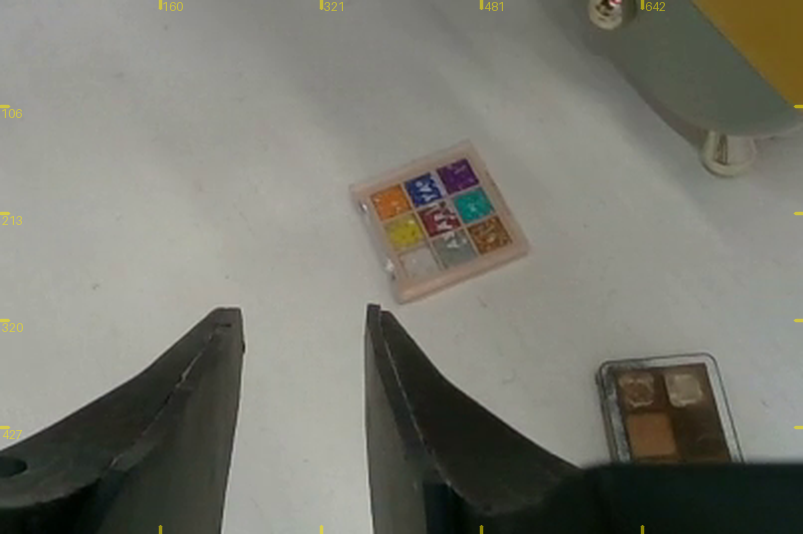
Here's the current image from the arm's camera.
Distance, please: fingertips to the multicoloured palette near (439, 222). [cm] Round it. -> 26 cm.
